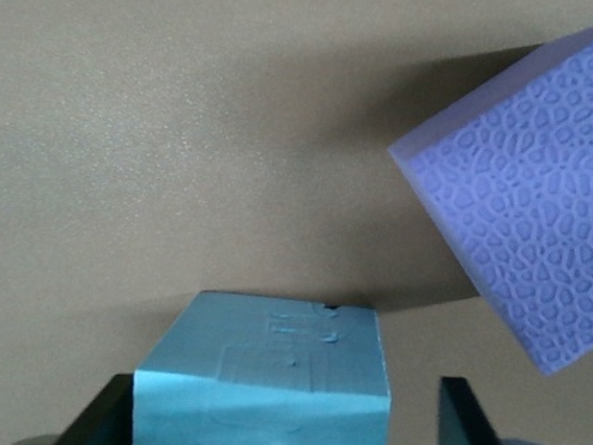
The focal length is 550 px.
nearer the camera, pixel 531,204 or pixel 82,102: pixel 531,204
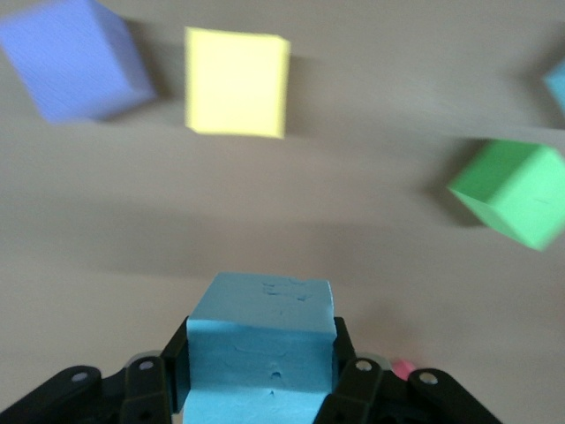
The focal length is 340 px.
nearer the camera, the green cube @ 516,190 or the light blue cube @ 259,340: the light blue cube
